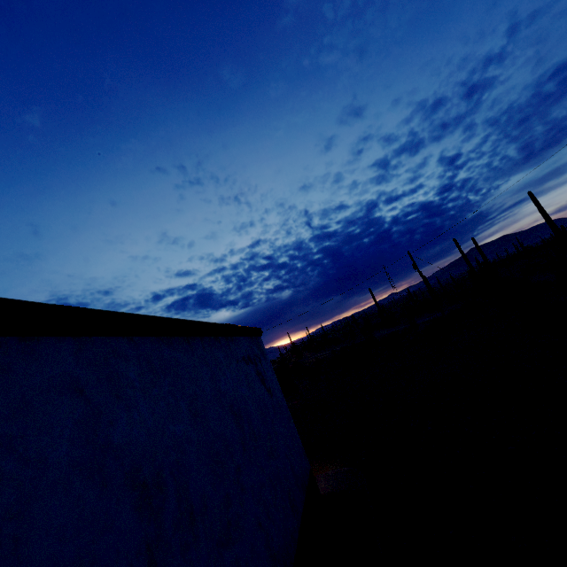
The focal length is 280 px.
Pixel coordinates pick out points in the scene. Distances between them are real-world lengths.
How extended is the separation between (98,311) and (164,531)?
2.16m

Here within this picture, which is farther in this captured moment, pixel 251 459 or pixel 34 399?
pixel 251 459

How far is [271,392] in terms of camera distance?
300 inches

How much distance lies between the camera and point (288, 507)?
5484 mm

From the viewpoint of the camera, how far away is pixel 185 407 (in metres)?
3.72

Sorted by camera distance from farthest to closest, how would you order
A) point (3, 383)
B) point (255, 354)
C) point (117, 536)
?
point (255, 354) > point (117, 536) > point (3, 383)

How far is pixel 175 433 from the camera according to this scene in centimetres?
332

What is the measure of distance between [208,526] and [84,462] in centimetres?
181

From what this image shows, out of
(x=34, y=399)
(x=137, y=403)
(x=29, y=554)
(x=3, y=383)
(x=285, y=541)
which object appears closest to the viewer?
(x=29, y=554)

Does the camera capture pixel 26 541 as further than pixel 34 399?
No

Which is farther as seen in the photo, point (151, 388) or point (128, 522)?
point (151, 388)

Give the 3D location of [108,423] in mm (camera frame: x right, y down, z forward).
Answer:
(-1561, 1253, 2529)

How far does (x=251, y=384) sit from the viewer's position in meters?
6.40

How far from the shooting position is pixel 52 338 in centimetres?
237

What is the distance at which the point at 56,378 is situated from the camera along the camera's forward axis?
2256 millimetres

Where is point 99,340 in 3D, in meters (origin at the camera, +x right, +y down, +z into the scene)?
(-1.84, 0.57, 2.83)

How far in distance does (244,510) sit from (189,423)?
1586mm

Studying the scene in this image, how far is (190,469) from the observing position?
3.31 meters

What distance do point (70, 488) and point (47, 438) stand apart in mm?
390

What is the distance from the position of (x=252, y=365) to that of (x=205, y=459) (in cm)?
349

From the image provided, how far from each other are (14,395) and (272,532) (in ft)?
14.4

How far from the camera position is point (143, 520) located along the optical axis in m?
2.46

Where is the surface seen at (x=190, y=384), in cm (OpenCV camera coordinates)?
(-133, 145, 406)
